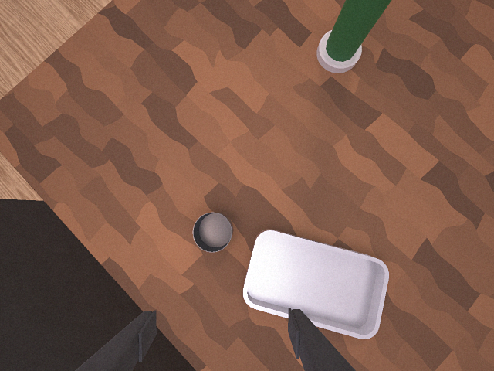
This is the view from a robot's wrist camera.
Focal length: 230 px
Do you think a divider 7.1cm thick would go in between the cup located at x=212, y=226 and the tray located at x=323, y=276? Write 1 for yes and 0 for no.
0
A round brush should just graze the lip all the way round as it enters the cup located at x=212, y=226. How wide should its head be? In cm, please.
6.9cm.
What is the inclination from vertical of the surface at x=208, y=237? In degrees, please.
90 degrees.
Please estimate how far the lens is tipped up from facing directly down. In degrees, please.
6 degrees.
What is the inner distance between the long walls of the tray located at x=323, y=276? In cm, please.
13.0cm.
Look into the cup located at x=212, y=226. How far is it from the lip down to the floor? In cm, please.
4.2cm.
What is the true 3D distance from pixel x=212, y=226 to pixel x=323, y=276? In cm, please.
23.7cm.
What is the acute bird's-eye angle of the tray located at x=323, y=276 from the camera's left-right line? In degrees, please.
15 degrees.
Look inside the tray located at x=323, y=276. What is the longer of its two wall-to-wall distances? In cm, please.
23.6cm.
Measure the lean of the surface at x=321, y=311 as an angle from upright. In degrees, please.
90 degrees.
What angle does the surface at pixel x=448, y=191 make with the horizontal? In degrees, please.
0 degrees.
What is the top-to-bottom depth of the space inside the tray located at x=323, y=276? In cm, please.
2.7cm.
